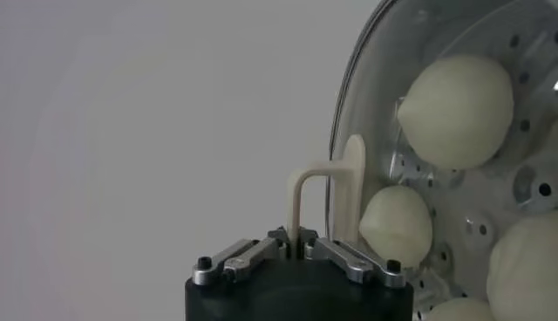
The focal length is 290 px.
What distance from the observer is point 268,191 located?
0.481 metres

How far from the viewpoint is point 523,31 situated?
166 millimetres

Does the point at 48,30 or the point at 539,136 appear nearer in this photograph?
the point at 539,136

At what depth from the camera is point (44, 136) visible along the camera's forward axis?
427mm

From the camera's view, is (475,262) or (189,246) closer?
(475,262)

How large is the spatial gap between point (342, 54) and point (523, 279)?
39.3cm

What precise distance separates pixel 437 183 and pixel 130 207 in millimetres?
438

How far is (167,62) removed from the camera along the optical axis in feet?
1.395

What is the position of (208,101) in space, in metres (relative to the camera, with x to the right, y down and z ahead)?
(-0.110, -0.092, 0.442)

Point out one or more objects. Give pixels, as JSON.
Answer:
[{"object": "clear glass cover", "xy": [349, 113]}]

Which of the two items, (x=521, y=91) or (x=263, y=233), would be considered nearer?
(x=521, y=91)

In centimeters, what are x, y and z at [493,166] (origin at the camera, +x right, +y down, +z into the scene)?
(14.2, 0.3, 18.9)

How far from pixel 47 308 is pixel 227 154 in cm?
39.9

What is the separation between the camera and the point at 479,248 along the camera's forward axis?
0.656ft

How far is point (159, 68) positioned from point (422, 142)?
1.256 feet

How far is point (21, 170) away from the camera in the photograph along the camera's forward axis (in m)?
0.432

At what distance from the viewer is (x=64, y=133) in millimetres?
429

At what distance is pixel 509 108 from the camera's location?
163 millimetres
